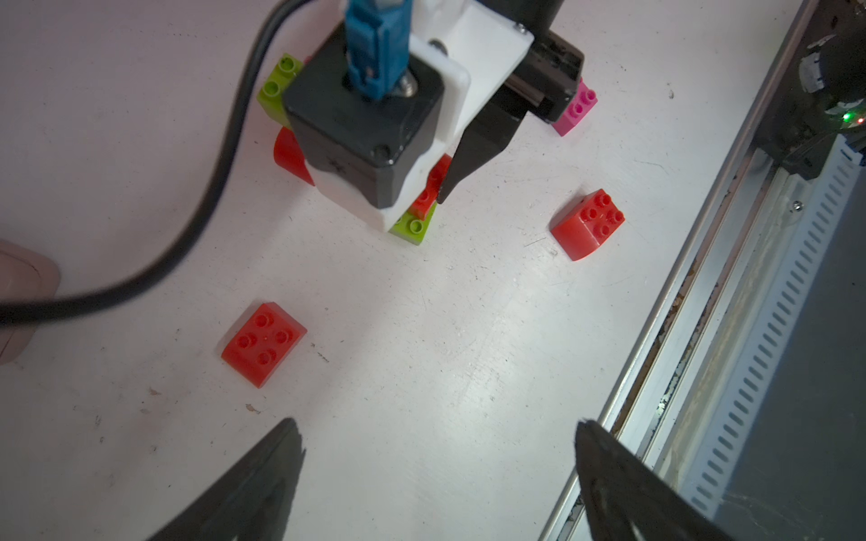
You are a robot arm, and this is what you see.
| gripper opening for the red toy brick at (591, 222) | 3.5 centimetres |
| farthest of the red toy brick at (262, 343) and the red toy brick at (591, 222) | The red toy brick at (591, 222) |
